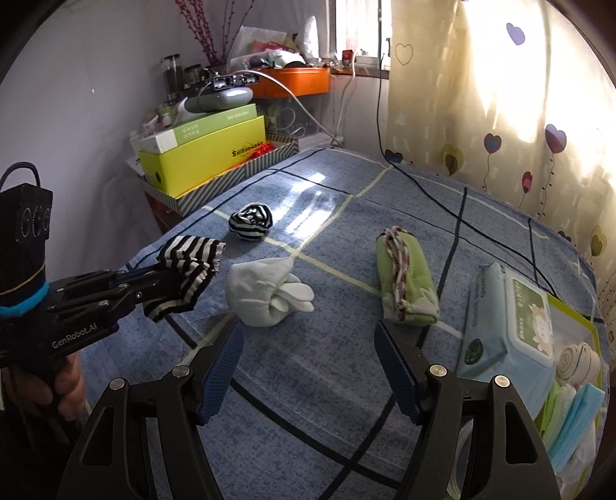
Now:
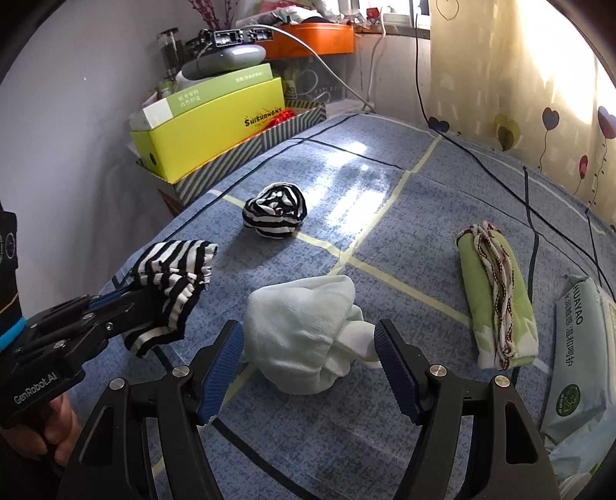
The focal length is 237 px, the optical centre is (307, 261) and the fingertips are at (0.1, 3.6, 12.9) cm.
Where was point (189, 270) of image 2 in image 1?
[204, 260]
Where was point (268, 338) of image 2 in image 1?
[239, 287]
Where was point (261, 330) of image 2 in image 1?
[236, 284]
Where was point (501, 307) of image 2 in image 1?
[396, 278]
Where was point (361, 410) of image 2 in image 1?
[298, 344]
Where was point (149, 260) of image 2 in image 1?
[174, 249]
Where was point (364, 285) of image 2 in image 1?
[306, 269]
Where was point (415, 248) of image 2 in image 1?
[345, 247]
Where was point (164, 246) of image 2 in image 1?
[182, 240]
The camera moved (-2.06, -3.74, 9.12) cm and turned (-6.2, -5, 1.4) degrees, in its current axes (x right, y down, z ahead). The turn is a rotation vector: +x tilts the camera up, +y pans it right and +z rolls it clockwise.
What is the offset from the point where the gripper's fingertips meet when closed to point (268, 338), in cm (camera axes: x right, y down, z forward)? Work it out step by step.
Same point in image 1: (239, 287)
Lens distortion: small
Without the rotation = (239, 287) rotated by (6.2, 5, -1.4) degrees = (262, 262)
Disparity in y = 262 - 338 = -76 px
Pixels from centre = 262 - 261 = 1 px
Depth = (focal length · move down - pixels from centre · move ahead) / disparity = (237 · (-3.74) - 1 · 9.12) / (-76) = (-886.38 - 9.12) / (-76) = -895.5 / (-76) = 11.8 cm
Right of the camera ≈ -2.0 cm
Down from the camera ≈ 4.0 cm
From the fingertips = (right, down, depth) - fingertips = (-2.0, 4.0, 11.8) - (0.1, 3.6, 12.9) = (-2.1, 0.4, -1.1) cm
Between the fingers? maybe
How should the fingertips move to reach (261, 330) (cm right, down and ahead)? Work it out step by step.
Same point in image 1: (236, 284)
Lens distortion: small
Without the rotation = (236, 284) rotated by (6.2, 5, -1.4) degrees = (259, 259)
Disparity in y = 259 - 330 = -71 px
Pixels from centre = 259 - 261 = -2 px
Depth = (focal length · move down - pixels from centre · move ahead) / disparity = (237 · (-3.74) - (-2) · 9.12) / (-71) = (-886.38 - (-18.24)) / (-71) = -868.14 / (-71) = 12.2 cm
Right of the camera ≈ -2.4 cm
Down from the camera ≈ 3.7 cm
From the fingertips = (right, down, depth) - fingertips = (-2.4, 3.7, 12.2) - (0.1, 3.6, 12.9) = (-2.5, 0.1, -0.7) cm
Between the fingers? maybe
